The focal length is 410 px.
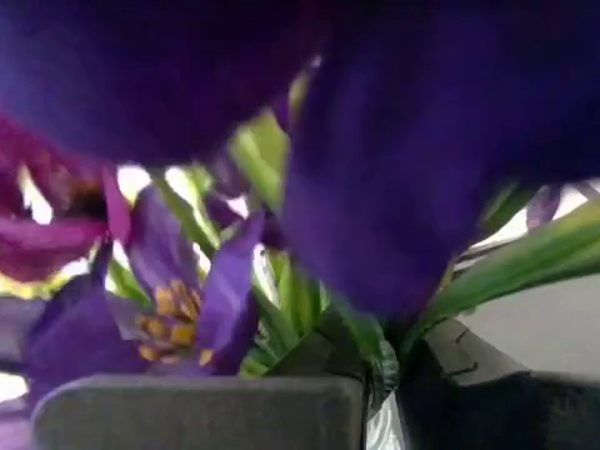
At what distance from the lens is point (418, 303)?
0.247 feet

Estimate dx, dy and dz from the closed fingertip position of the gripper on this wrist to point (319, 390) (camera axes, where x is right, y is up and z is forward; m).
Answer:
(-0.020, 0.005, -0.072)

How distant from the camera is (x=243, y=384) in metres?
0.037

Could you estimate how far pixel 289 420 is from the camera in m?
0.036

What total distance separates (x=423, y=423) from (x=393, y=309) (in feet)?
0.070

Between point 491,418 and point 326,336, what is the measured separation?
0.035 meters

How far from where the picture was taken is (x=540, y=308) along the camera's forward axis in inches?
12.55

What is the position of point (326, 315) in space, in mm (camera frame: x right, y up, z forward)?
(6, -18, 81)

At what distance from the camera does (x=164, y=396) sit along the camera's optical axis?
0.037 meters

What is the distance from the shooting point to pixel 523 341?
11.82 inches

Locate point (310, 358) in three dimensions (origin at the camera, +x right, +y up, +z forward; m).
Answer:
(0.002, -0.021, 0.065)

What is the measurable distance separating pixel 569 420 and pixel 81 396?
0.141 ft

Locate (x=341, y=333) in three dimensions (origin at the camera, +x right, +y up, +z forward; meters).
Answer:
(0.008, -0.019, 0.072)

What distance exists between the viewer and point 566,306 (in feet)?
1.032

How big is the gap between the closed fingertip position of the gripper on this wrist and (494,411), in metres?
0.068

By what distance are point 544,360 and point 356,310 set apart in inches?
11.17

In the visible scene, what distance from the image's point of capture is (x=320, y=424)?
36mm

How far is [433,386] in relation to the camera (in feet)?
0.194
